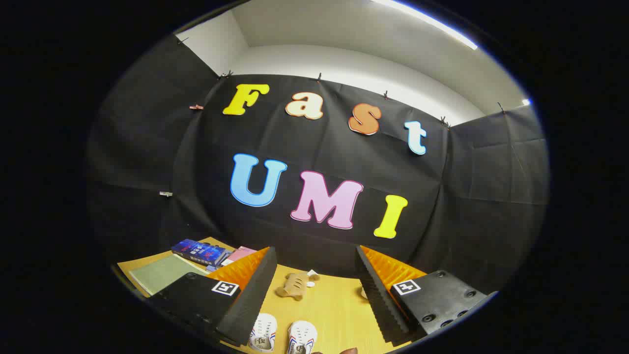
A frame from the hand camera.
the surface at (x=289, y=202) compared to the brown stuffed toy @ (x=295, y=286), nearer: The brown stuffed toy @ (x=295, y=286).
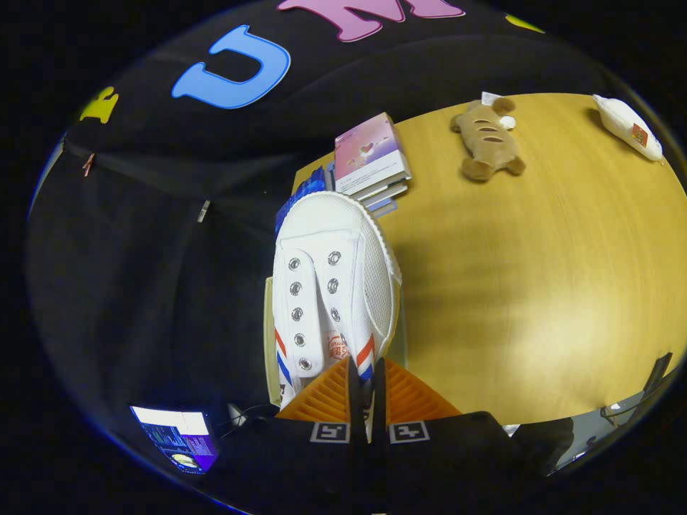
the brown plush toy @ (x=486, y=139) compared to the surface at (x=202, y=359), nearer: The brown plush toy @ (x=486, y=139).
